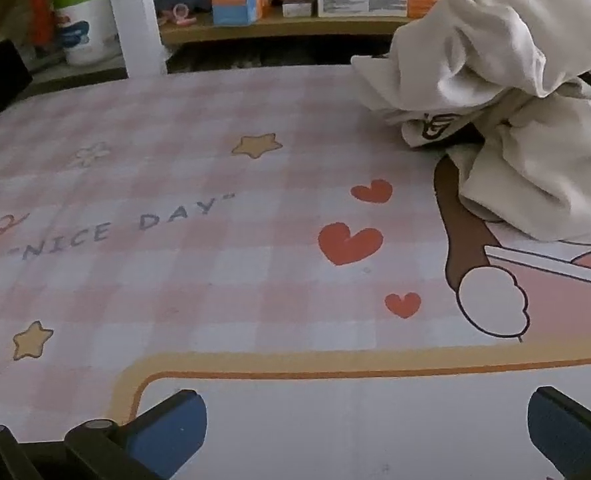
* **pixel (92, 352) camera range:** 207 mm.
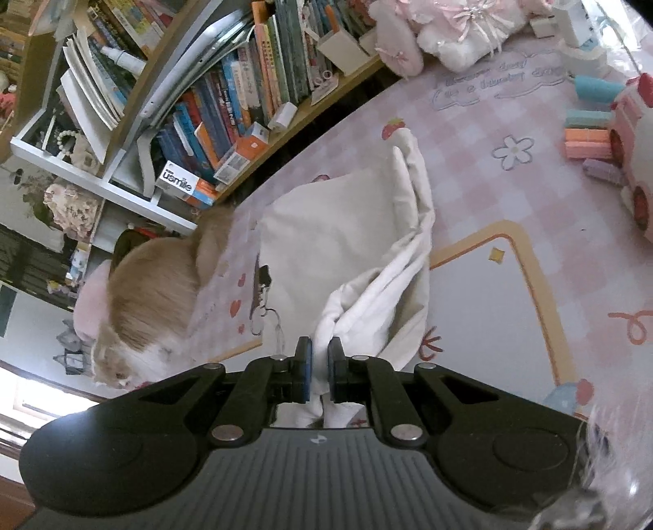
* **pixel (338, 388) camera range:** 91 mm.
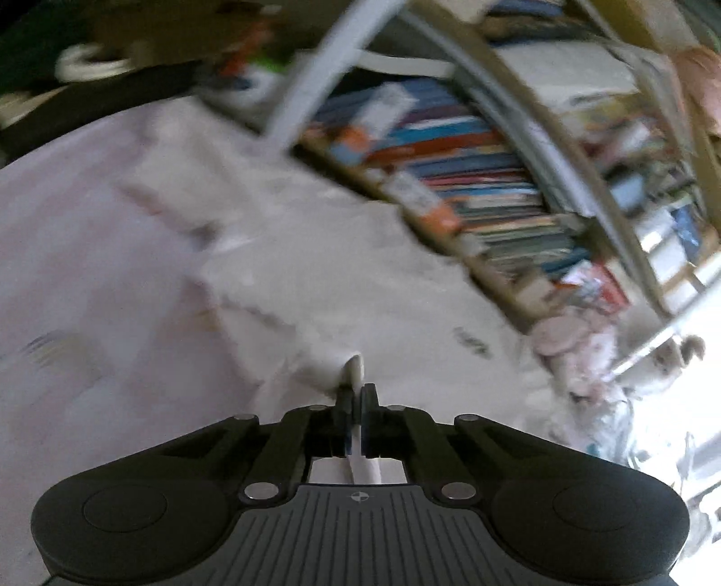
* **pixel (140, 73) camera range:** 273 mm.
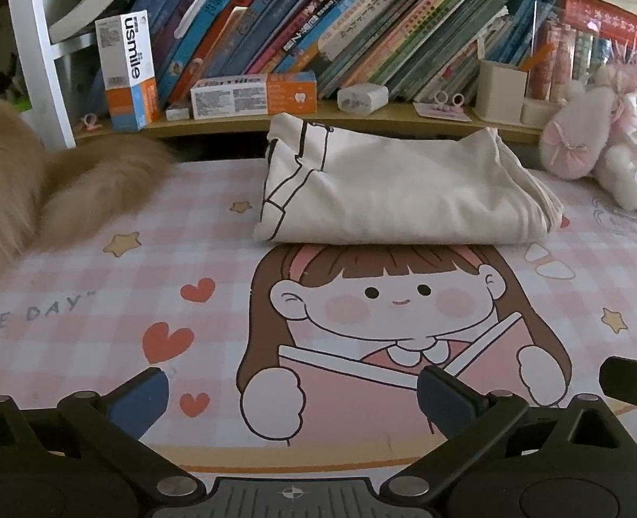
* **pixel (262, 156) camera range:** 455 mm.
